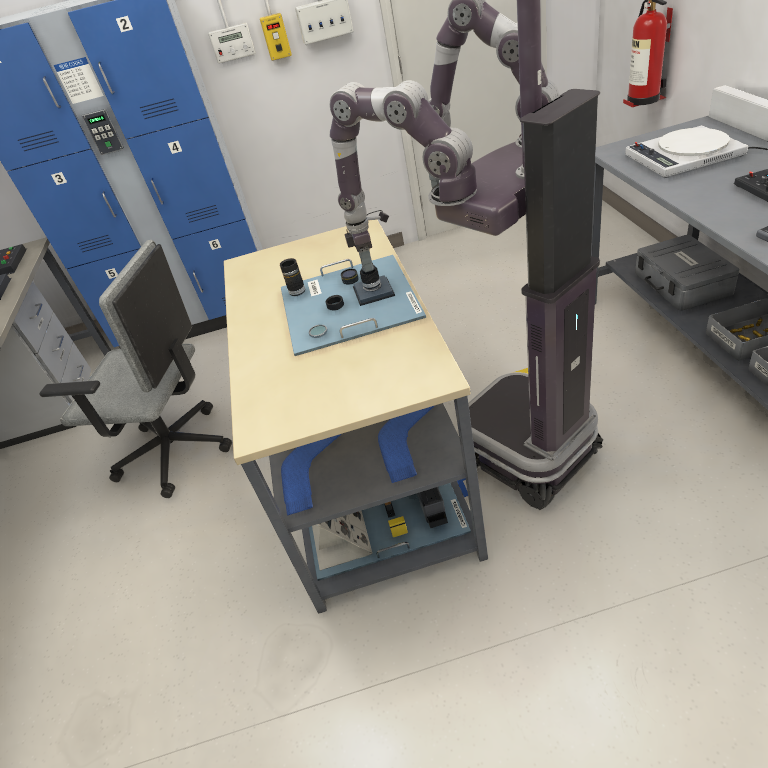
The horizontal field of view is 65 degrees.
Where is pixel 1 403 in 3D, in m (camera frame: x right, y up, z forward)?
(-1.867, -0.095, 2.913)

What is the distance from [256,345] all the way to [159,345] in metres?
0.60

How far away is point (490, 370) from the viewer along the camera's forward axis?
283.9 centimetres

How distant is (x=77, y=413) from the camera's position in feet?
7.92

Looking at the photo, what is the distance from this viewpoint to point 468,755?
5.438 ft

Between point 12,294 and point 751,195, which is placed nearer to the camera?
point 751,195

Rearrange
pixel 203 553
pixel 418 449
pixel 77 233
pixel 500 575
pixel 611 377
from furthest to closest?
1. pixel 77 233
2. pixel 611 377
3. pixel 203 553
4. pixel 500 575
5. pixel 418 449

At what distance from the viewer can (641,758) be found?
1.58 meters

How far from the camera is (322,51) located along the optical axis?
313.0cm

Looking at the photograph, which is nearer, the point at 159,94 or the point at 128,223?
the point at 159,94

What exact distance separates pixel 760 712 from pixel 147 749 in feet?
5.80

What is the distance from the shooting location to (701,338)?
2421mm

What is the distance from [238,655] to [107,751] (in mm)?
459

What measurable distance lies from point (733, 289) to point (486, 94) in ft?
5.91

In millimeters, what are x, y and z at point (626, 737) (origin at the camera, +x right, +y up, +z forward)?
(658, -960, 1620)

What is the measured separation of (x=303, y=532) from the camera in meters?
2.23

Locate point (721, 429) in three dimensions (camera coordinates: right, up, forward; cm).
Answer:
(131.8, -17.8, 233.0)

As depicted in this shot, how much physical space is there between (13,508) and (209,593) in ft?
3.93

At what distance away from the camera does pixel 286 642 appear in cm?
200.5

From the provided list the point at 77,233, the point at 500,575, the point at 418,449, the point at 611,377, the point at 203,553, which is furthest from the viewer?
the point at 77,233

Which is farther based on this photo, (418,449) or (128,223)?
(128,223)

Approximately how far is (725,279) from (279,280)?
185.5 cm

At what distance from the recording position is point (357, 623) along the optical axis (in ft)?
6.59
